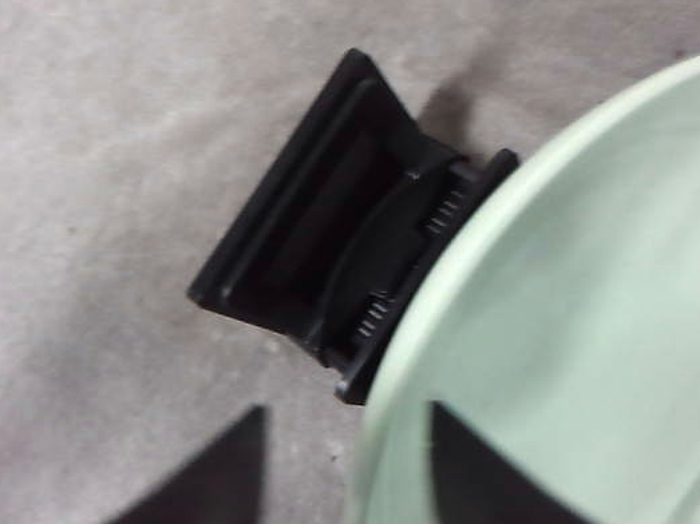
point (x=483, y=465) or point (x=648, y=516) in front - point (x=483, y=465)
range point (x=483, y=465) to point (x=664, y=225) - 0.09 m
point (x=664, y=225) depth from viewpoint - 0.15 m
point (x=455, y=75) or point (x=295, y=290) in front - point (x=295, y=290)
